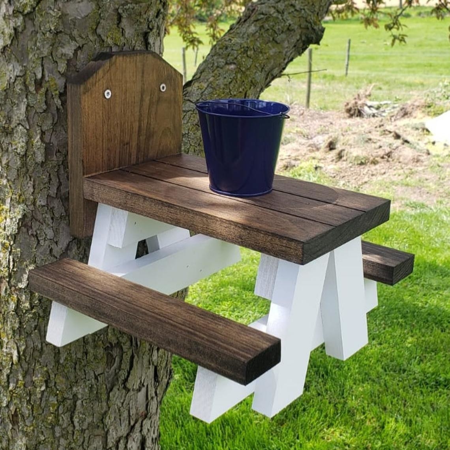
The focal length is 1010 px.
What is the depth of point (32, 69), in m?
0.84
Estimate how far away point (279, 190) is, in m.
0.83
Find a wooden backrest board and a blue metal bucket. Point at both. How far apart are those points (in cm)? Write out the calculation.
Wooden backrest board: at (119, 121), depth ≈ 85.8 cm
Blue metal bucket: at (241, 143), depth ≈ 78.1 cm
Gap across the image ≈ 10.5 cm
Depth gap = 85.8 - 78.1 = 7.7 cm
Straight-line distance = sqrt(gap across the image^2 + depth gap^2) = sqrt(10.5^2 + 7.7^2) = 13.0 cm
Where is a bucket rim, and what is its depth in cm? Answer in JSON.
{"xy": [227, 102], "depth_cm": 82.3}
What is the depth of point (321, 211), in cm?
77.5
